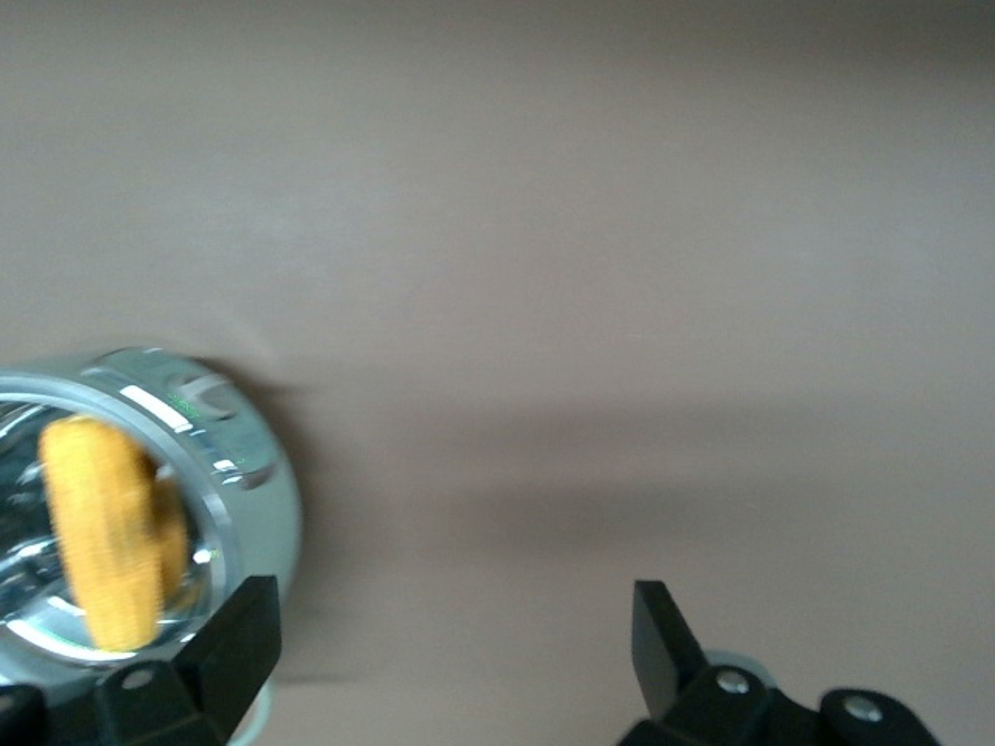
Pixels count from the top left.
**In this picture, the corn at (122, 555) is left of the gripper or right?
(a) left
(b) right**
a

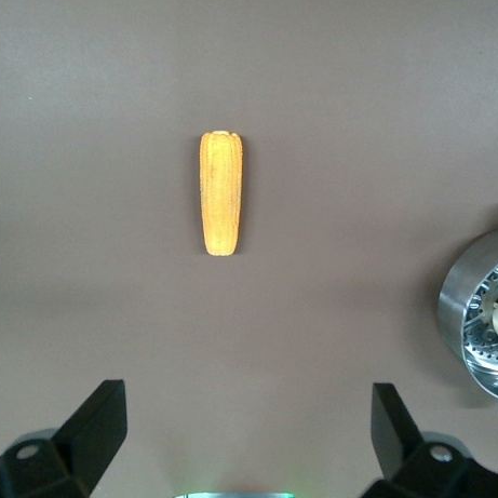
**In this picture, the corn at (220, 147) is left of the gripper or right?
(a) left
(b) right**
a

